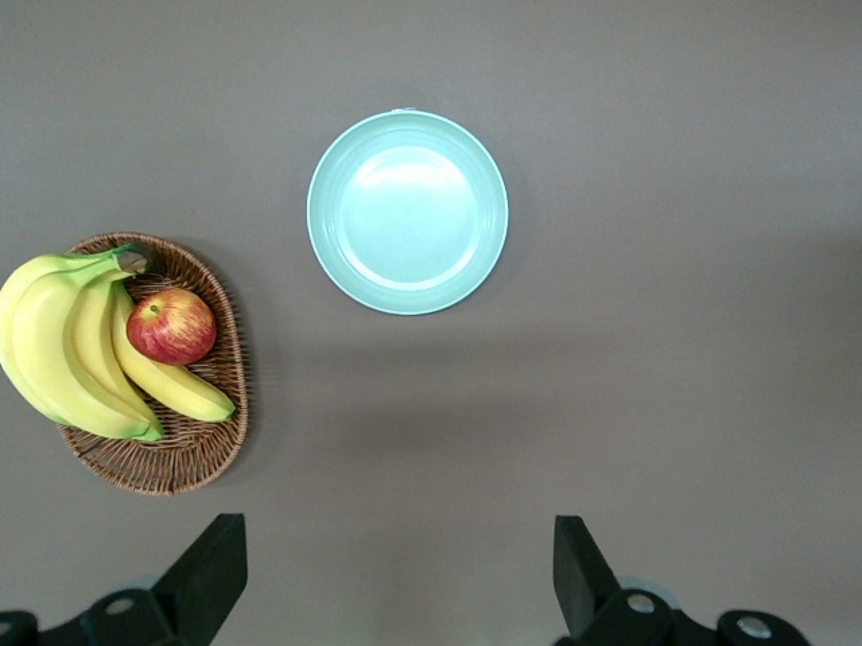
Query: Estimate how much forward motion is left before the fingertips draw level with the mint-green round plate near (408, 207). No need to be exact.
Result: About 379 mm along the axis.
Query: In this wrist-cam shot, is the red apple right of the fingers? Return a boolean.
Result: false
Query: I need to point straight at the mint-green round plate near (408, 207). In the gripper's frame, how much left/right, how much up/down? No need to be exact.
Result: Shift 17 mm to the left and 152 mm up.
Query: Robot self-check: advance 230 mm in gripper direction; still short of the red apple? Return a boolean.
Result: true
